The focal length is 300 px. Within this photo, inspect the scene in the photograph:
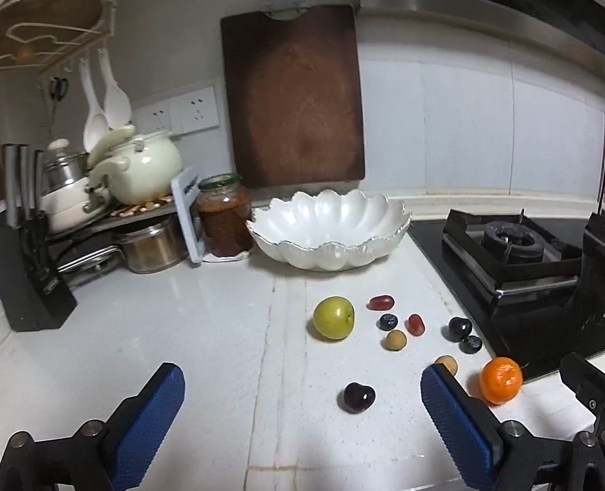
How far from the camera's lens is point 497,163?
2.039ft

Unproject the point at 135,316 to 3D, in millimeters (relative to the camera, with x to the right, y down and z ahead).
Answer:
(-263, 105, 414)

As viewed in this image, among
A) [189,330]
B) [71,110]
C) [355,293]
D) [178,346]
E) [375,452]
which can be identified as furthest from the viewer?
[71,110]

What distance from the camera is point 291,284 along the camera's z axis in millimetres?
452

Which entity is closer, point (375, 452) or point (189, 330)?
point (375, 452)

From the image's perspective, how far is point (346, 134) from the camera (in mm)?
580

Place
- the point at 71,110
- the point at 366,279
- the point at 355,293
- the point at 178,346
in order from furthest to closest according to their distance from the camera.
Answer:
1. the point at 71,110
2. the point at 366,279
3. the point at 355,293
4. the point at 178,346

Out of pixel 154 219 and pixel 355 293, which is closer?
pixel 355 293

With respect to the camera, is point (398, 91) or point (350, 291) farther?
point (398, 91)

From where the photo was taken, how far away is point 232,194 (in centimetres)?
52.2

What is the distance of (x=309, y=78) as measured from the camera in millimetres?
534

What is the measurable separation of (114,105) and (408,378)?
0.67m

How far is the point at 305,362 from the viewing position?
30.4 centimetres

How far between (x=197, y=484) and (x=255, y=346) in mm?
177

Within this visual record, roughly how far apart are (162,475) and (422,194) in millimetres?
699

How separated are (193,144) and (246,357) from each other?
1.615 feet

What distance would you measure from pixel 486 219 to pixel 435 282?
8.24 inches

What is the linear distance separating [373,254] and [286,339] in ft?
0.58

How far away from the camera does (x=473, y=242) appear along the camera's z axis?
41.9 cm

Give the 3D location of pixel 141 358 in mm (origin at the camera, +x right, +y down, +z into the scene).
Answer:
(-206, 138, 324)

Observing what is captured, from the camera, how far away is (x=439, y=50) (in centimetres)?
51.5

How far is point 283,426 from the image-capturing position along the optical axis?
23.3 centimetres

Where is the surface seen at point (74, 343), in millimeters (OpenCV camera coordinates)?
(-361, 142, 357)
